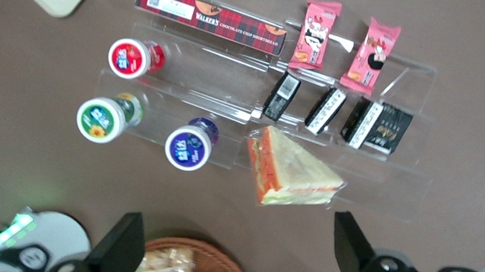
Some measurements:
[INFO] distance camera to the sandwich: 41.2 centimeters
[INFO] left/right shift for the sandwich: right: 4.5 centimeters
